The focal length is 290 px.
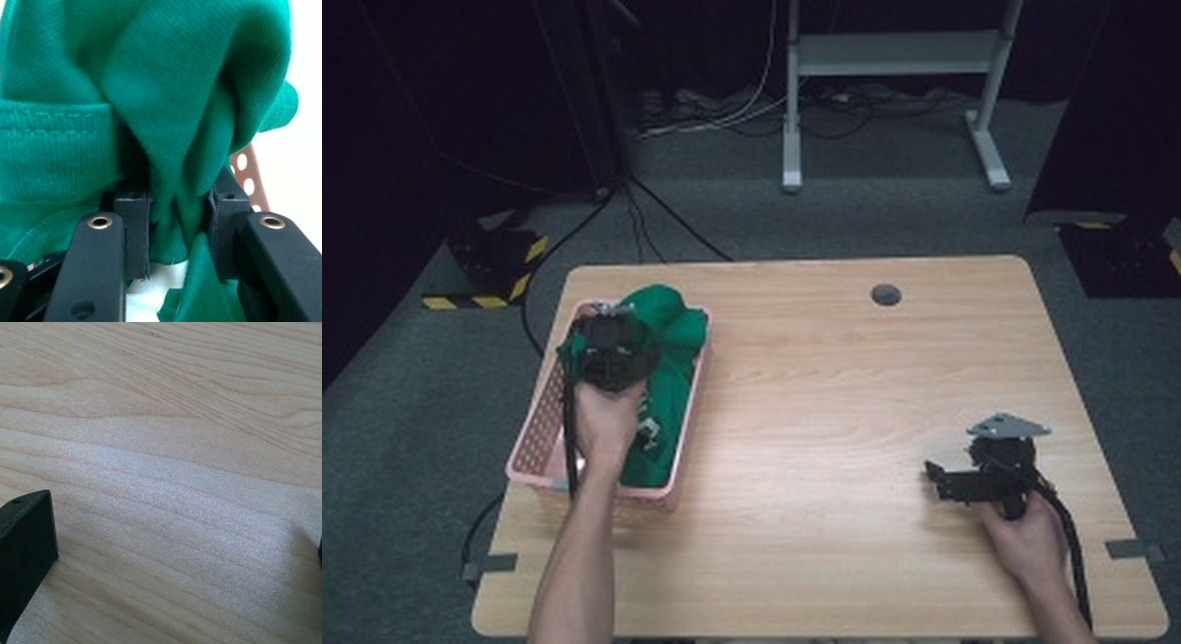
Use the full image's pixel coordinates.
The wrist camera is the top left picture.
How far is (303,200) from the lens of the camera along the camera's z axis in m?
0.24

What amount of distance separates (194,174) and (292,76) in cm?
27.0

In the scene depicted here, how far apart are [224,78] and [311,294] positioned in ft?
0.16

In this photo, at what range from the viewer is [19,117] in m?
0.07

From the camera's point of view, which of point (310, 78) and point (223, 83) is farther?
point (310, 78)

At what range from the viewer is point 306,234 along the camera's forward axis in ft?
0.76

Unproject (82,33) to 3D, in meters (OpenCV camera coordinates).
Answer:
(-0.017, -0.028, 0.062)

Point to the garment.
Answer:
(137, 86)

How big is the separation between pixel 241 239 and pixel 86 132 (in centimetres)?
4.9

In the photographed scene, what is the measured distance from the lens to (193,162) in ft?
0.27

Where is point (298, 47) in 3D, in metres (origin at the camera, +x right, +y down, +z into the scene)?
(0.149, -0.124, 0.327)

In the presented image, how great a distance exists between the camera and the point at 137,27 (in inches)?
2.39

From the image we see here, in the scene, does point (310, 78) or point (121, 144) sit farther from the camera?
point (310, 78)

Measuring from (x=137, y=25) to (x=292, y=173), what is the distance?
0.23m

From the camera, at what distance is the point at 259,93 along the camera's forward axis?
7.4 cm

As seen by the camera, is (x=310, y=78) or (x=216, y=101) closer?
(x=216, y=101)

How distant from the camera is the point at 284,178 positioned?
0.25 metres

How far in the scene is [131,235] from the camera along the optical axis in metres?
0.08
